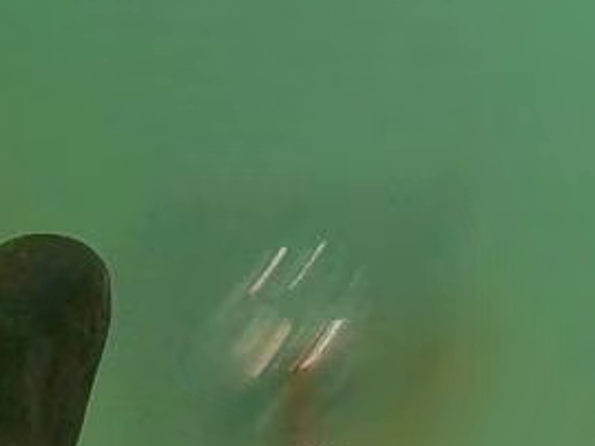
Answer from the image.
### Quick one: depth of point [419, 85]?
14.0 centimetres

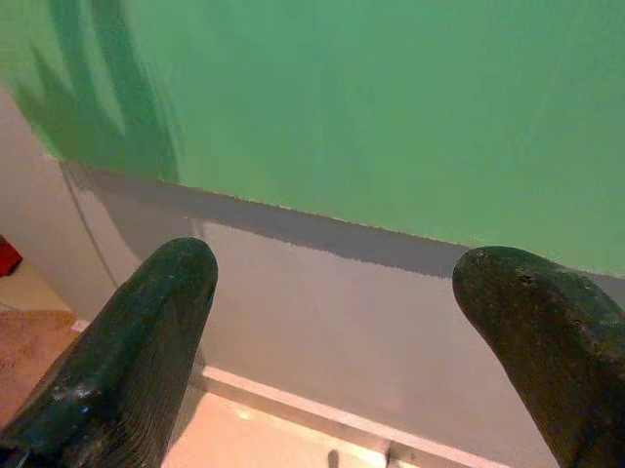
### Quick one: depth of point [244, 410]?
76.6 centimetres

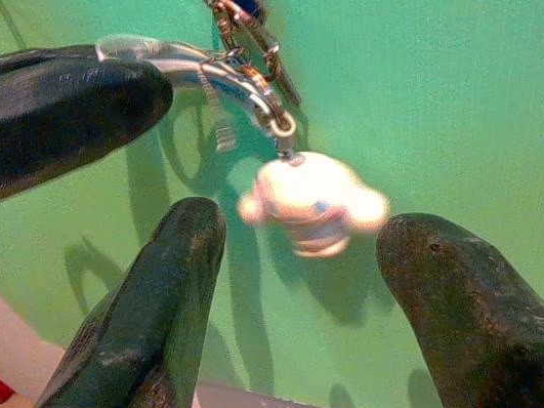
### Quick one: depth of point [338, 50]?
12.4 centimetres

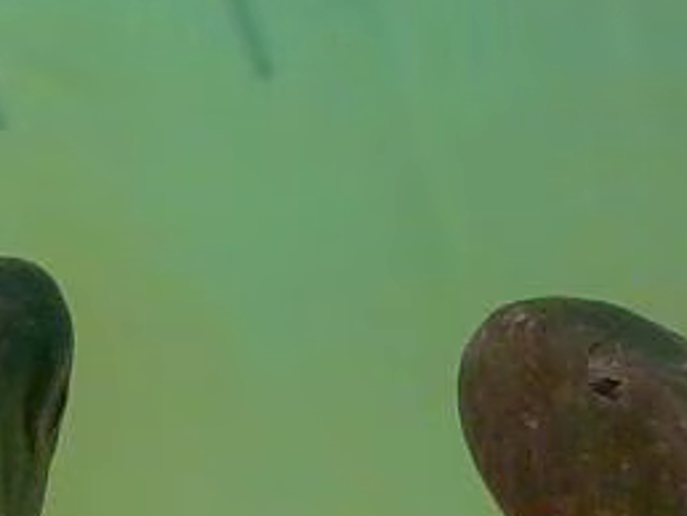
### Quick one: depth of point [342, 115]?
28.9 centimetres

